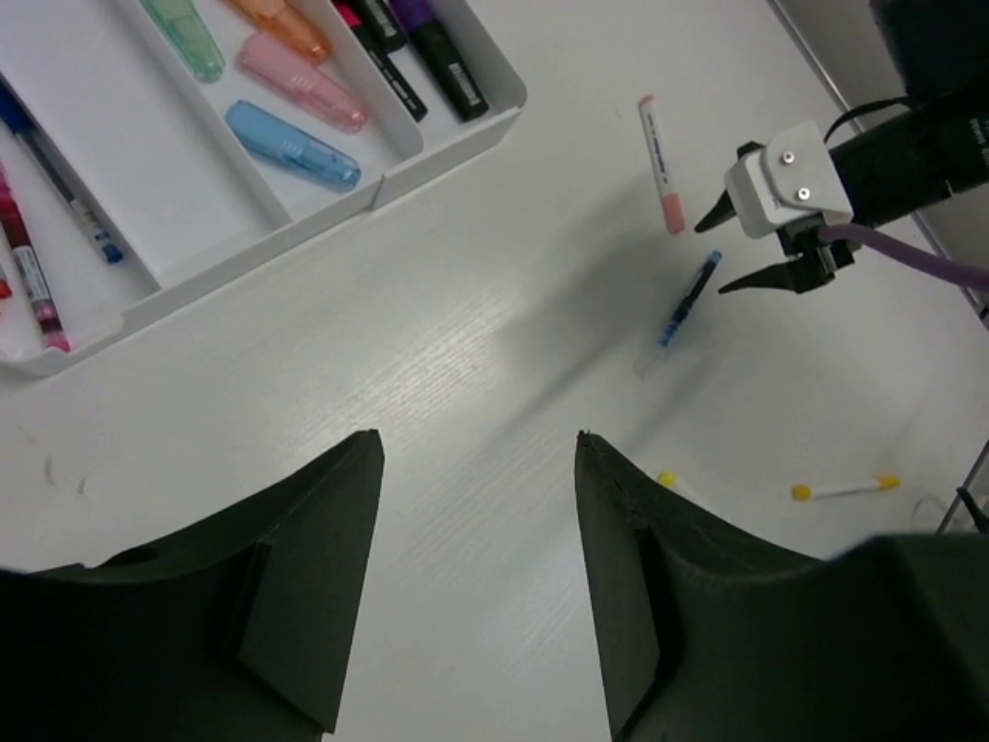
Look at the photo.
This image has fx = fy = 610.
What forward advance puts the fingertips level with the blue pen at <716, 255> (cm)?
32.5 cm
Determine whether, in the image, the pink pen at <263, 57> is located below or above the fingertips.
above
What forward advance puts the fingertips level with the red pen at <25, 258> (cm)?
17.0 cm
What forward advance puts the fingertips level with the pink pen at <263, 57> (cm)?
32.1 cm
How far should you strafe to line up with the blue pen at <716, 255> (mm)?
right 194 mm
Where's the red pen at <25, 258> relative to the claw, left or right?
left
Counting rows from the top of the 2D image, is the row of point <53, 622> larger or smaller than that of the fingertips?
larger
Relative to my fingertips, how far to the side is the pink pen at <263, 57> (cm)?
left 14.3 cm
